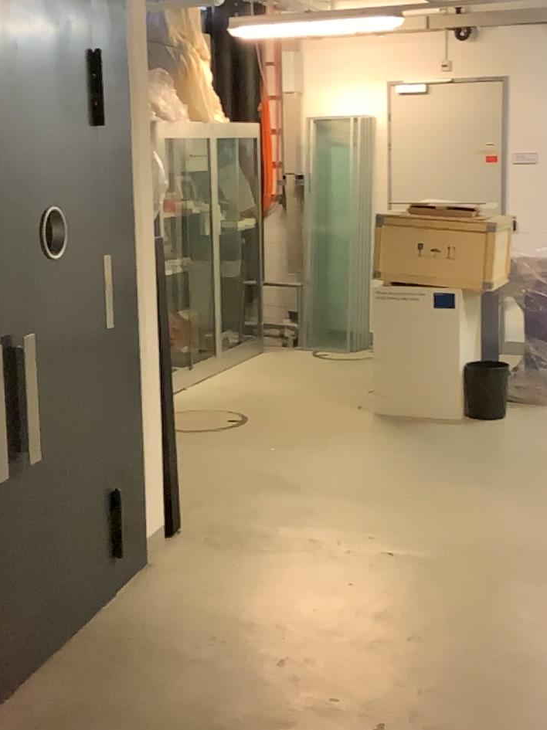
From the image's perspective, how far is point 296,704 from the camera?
13.6 feet

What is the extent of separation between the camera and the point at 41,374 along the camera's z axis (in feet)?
15.0

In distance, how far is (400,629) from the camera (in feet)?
15.5

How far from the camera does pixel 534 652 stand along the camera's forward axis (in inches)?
175

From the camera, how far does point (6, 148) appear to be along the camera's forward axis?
4157 millimetres

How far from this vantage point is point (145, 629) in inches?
189
